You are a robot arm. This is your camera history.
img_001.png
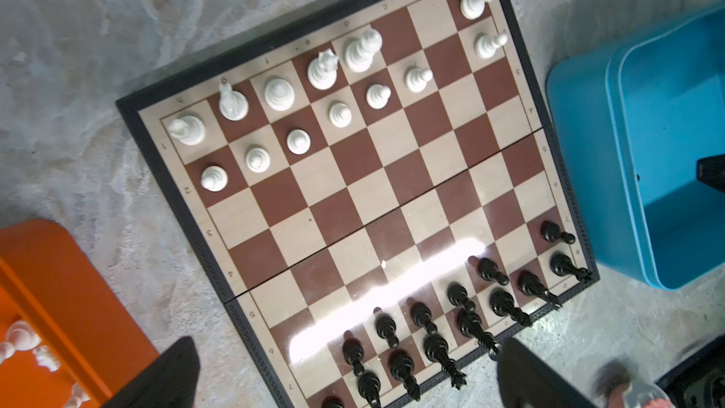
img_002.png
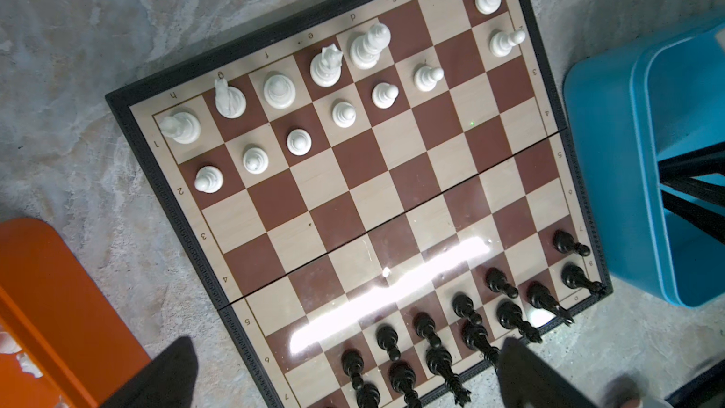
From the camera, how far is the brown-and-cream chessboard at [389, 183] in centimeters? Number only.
22.6
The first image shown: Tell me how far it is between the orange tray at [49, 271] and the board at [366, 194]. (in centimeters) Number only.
20.2
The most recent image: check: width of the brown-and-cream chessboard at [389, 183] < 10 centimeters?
no
